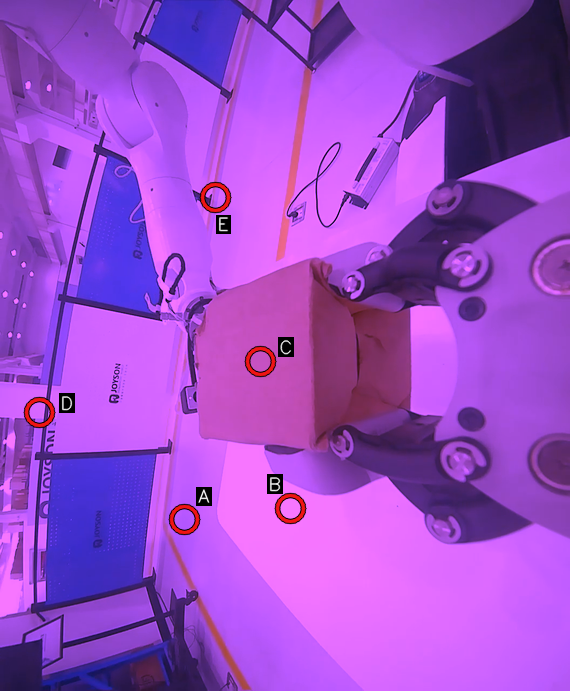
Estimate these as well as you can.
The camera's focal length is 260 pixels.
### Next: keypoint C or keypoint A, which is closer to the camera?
keypoint C

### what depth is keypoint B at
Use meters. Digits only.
0.406

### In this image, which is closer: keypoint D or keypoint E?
keypoint E

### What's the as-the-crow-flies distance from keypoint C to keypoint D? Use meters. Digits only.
4.985

